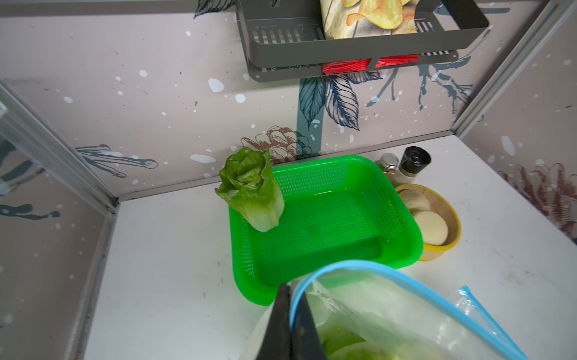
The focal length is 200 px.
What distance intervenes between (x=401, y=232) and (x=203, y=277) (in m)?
0.44

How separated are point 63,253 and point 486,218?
1.02 metres

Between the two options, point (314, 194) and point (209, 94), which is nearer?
point (209, 94)

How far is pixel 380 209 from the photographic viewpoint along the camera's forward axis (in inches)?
19.58

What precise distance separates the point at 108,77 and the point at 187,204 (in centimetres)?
30.1

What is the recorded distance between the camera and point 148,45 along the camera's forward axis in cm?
36.7

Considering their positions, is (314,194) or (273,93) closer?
(273,93)

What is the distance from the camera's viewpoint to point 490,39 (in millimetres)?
589

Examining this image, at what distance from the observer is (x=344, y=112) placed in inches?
24.49

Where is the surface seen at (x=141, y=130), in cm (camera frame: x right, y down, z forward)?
(-34.0, -10.0, 47.2)

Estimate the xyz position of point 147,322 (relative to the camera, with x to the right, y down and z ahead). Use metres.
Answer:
(-0.266, 0.263, 0.386)

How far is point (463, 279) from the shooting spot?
0.46 m

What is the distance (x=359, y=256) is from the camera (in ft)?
1.55

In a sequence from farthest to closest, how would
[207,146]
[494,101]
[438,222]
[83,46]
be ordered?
1. [494,101]
2. [207,146]
3. [438,222]
4. [83,46]

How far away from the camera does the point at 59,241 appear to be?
0.42 m

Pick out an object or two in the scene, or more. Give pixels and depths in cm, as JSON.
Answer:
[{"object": "loose cabbage", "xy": [252, 193], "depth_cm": 38.0}, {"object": "yellow bowl", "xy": [451, 218], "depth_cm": 47.8}, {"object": "green basket", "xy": [328, 224], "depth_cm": 51.7}]

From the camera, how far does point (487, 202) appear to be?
583 millimetres

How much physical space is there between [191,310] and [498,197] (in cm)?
85.6
